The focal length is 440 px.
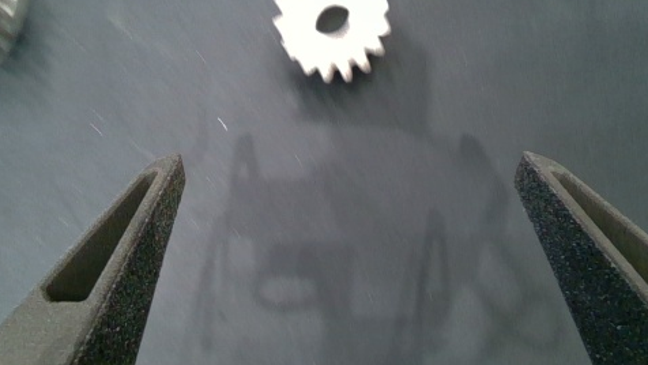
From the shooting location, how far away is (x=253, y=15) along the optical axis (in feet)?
0.636

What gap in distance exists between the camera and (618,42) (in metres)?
0.186

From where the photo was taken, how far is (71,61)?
0.204 m

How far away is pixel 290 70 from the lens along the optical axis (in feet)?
0.652

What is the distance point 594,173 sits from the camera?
0.200m

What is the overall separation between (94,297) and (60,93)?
0.170m

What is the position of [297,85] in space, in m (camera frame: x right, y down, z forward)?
(-0.012, -0.044, 0.200)

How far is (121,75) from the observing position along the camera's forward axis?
204 mm

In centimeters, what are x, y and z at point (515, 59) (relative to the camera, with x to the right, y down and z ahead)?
(8.1, -5.2, 19.0)

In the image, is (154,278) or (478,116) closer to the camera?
(154,278)

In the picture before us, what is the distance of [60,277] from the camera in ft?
0.266

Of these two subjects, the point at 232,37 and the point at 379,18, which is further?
the point at 232,37

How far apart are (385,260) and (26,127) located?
0.623 feet

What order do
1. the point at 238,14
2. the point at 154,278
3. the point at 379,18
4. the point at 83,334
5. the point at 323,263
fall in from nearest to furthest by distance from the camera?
the point at 83,334, the point at 154,278, the point at 379,18, the point at 238,14, the point at 323,263

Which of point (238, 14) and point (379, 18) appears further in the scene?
point (238, 14)

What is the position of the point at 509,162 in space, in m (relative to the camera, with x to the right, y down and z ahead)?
(0.083, -0.009, 0.201)

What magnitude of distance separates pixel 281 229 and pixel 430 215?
0.237ft

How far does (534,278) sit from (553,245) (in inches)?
4.65

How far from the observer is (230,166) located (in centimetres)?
21.2

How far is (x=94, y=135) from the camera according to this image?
212mm

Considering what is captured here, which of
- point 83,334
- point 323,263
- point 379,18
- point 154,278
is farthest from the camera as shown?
point 323,263

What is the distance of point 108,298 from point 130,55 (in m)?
0.156

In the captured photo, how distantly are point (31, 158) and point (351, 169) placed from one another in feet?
0.529
